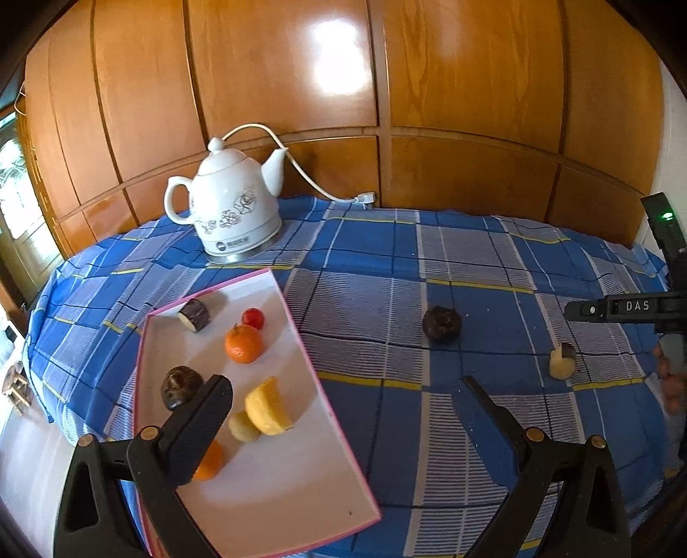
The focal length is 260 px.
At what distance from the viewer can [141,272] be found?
38.8cm

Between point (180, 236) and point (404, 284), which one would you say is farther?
point (180, 236)

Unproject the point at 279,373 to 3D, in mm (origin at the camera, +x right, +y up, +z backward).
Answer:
(-59, -71, -243)

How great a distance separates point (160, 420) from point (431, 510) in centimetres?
26.2

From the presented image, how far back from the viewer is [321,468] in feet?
0.57

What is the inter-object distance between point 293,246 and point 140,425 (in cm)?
33.4

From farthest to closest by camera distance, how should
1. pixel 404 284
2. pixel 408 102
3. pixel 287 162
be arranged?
pixel 287 162, pixel 408 102, pixel 404 284

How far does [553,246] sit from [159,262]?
746 millimetres

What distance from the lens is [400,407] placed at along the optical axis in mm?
211

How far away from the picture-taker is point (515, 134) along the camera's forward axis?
347 millimetres

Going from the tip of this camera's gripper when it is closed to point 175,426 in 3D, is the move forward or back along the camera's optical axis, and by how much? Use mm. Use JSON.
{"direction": "back", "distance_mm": 64}

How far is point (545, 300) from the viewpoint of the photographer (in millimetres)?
287

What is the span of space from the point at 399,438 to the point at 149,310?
373 mm

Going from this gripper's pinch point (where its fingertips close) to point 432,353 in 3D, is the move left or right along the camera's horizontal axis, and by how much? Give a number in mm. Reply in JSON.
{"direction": "right", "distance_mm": 92}

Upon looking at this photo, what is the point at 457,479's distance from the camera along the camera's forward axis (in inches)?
6.16

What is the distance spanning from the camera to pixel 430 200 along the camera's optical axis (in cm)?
49.2

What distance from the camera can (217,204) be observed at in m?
0.34

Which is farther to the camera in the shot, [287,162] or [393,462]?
[287,162]

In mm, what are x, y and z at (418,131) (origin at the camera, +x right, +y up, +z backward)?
(143, 314, -403)

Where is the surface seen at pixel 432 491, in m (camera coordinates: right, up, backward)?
(0.069, -0.145, -0.152)

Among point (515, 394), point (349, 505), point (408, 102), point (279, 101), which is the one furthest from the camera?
point (279, 101)

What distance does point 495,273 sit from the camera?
334 millimetres

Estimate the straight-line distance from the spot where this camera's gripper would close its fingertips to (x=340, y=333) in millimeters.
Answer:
146

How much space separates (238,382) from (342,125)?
1.494ft

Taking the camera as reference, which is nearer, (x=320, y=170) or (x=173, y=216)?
(x=173, y=216)

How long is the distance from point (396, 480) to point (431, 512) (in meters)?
0.04

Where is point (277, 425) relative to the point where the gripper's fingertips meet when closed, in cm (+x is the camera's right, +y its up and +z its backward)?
(-4.8, -5.9, -4.7)
